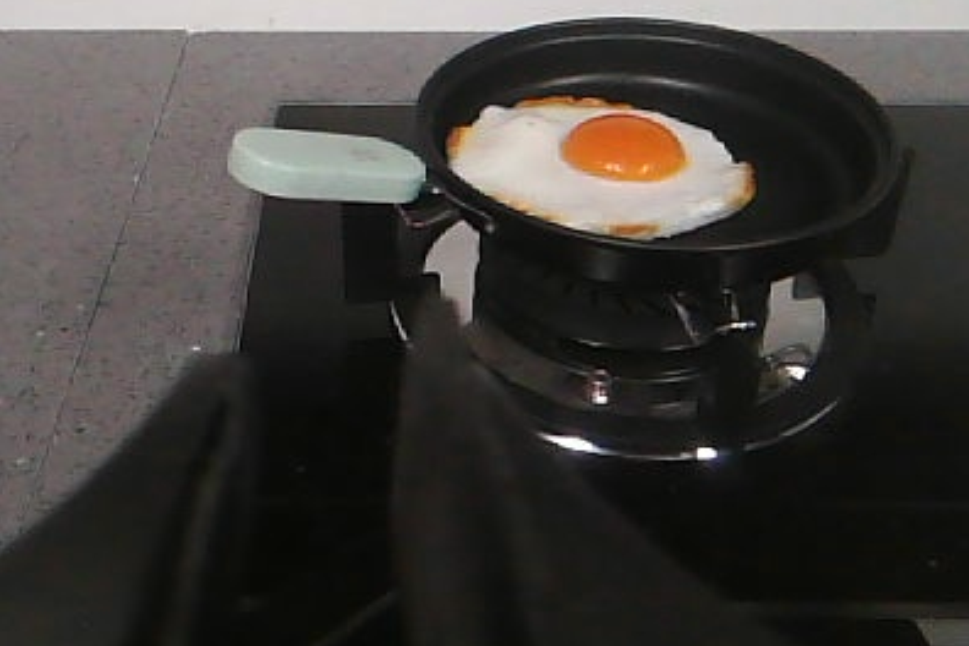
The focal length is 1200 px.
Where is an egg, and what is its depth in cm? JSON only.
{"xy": [588, 165], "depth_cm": 42.9}
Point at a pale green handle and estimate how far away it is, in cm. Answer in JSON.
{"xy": [294, 165], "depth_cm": 35.7}
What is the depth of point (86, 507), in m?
0.089
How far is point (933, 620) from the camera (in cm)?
34.9
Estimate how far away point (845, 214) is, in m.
0.373
